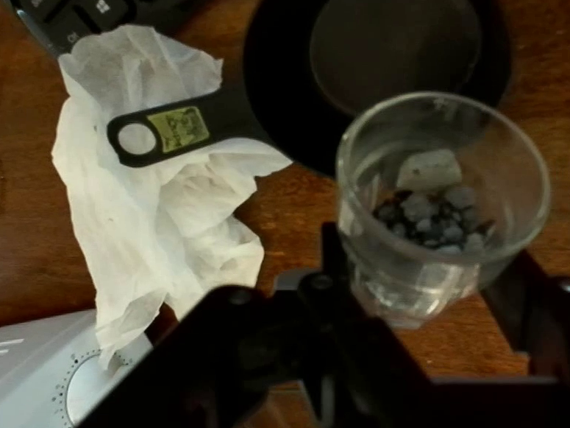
If someone looked at this image through the back of the sheet, on which side of the yellow-green label at x=179, y=122 would they see the black measuring cup at x=379, y=26, right or left? left
Which should a helper touch first if told to work through the objects from right to left in this photo, the black measuring cup at x=379, y=26 or the yellow-green label at x=179, y=122? the black measuring cup
